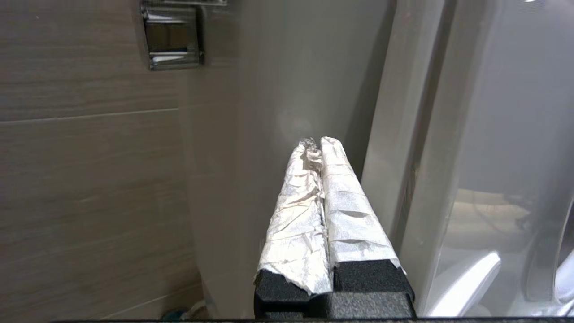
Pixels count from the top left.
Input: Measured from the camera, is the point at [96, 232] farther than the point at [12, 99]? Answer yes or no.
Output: Yes
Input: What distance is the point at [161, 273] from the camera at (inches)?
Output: About 18.0 in
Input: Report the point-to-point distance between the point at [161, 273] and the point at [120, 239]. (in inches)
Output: About 3.8 in
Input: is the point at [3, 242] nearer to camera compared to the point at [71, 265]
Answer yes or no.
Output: Yes
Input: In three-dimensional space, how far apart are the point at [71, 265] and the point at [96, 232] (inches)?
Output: About 2.3 in
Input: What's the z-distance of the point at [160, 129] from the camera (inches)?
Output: About 14.3 in
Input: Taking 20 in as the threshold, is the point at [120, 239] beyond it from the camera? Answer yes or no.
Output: No
